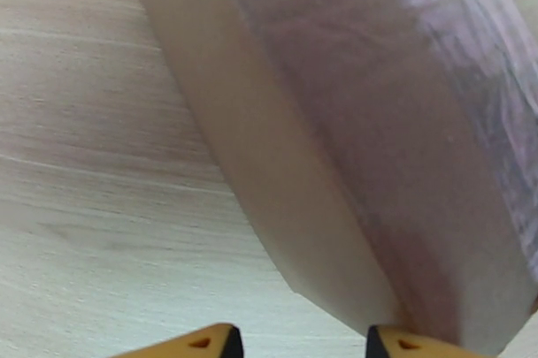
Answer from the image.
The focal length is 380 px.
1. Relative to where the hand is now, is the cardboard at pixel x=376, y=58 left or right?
right
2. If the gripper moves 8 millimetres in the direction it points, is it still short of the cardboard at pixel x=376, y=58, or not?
yes
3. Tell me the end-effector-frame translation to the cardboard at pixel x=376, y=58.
right 14 millimetres; up 67 millimetres; forward 19 millimetres
